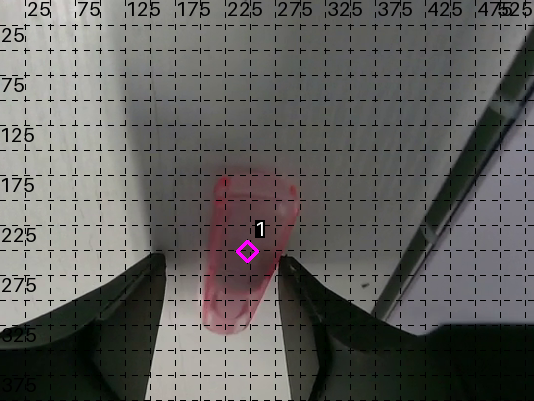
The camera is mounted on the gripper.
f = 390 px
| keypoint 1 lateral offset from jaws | 1.0 cm right |
